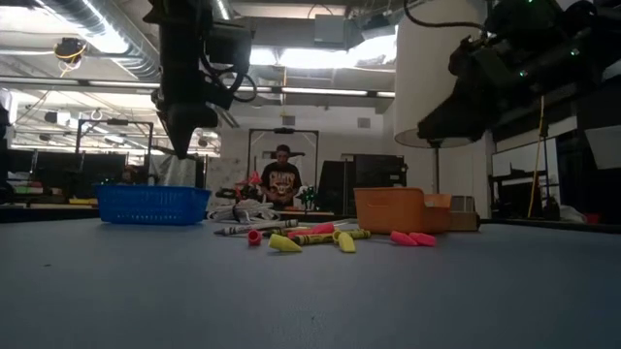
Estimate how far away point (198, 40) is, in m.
0.47
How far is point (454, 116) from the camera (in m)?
0.40
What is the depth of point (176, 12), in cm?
47.2
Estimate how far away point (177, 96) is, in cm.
47.6
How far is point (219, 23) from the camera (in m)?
0.49
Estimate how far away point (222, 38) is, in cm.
46.6
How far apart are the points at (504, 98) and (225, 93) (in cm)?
39.4
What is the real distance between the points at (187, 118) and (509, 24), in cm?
44.2
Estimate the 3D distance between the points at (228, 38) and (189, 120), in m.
0.14
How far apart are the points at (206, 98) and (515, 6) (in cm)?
44.5
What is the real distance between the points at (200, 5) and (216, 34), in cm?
4.3
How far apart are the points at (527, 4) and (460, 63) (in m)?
0.10
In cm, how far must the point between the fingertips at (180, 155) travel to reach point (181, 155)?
0.8
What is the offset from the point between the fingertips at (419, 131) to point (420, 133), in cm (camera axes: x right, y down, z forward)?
0.6, 0.1, 1.4
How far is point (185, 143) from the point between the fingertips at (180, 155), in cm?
2.8
